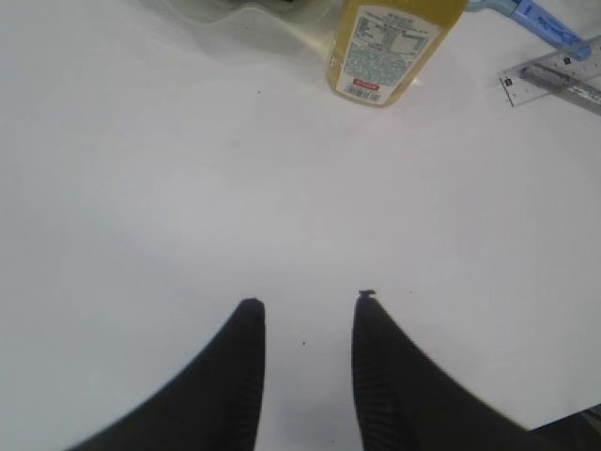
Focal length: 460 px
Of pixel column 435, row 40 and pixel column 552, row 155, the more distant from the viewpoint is pixel column 552, row 155.
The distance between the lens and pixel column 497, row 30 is 36.1cm.
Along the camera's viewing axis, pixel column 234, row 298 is 32.7cm out.
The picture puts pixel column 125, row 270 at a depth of 32.4cm.
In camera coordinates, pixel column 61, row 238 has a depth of 32.3cm.
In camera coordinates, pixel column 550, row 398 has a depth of 33.6cm.
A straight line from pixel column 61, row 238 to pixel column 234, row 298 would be 12.7cm long.
